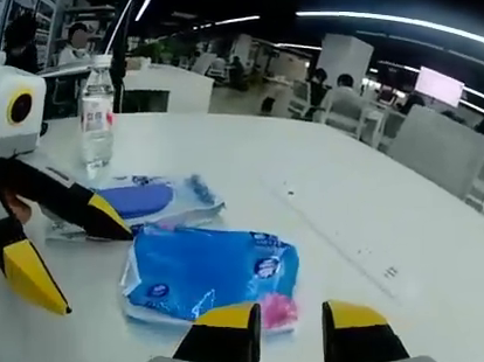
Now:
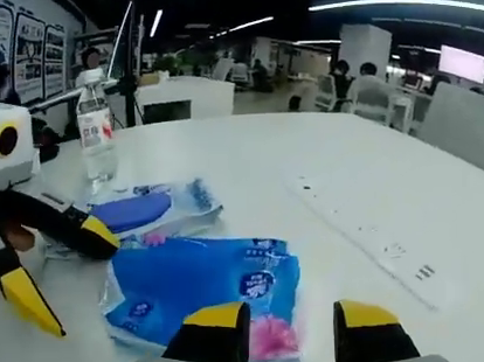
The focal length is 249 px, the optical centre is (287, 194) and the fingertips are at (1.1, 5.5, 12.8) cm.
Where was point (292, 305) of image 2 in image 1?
[293, 284]
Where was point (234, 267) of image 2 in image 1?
[247, 253]
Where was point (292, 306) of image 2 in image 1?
[293, 285]
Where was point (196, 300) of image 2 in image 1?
[211, 284]
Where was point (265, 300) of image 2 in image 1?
[273, 280]
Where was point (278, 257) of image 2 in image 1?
[283, 247]
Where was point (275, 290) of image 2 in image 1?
[280, 272]
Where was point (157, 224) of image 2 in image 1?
[163, 215]
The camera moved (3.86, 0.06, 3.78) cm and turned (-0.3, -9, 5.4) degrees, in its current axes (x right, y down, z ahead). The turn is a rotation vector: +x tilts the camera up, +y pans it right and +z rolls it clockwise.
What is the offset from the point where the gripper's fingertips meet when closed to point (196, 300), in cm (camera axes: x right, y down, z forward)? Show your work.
Match in image 1: (211, 284)
Lens distortion: too large to triangulate
Estimated depth ≈ 13.7 cm
Right of the camera ≈ -5.6 cm
Down from the camera ≈ 6.6 cm
Offset = (right, down, depth) − fingertips = (-5.6, 6.6, 13.7) − (1.1, 5.5, 12.8) = (-6.7, 1.1, 0.9) cm
Would the fingertips close on that exact spot? no
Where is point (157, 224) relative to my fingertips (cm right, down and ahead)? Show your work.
Match in image 1: (163, 215)
Lens distortion: large, but it mostly cancels out here
Without the rotation = (163, 215) rotated by (0.3, 9, -5.4) degrees = (211, 222)
Disparity in x = 211 − 157 = 54 px
Pixels from centre = 211 − 287 = -76 px
Depth = (focal length × move right − pixels from centre × move ahead) / disparity = (249 × 3.86 − (-76) × 3.78) / 54 = (961.14 − (-287.28)) / 54 = 1248.42 / 54 = 23.1 cm
Right of the camera ≈ -13.5 cm
Down from the camera ≈ 3.1 cm
Offset = (right, down, depth) − fingertips = (-13.5, 3.1, 23.1) − (1.1, 5.5, 12.8) = (-14.6, -2.4, 10.3) cm
Would the fingertips close on that exact spot? no
